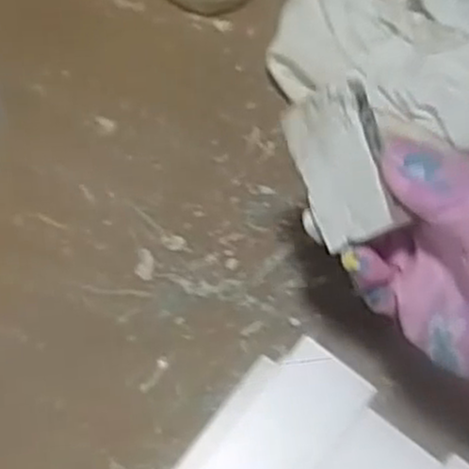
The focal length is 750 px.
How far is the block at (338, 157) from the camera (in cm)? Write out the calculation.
Opposite edges: (314, 92), (362, 244)
Physical size ≈ 7.3 cm
Size in pixels = √((362 − 314)² + (244 − 92)²) = 159 px
Depth = focal length × physical size / size in pixels = 750 × 7.3 / 159 = 34.4 cm
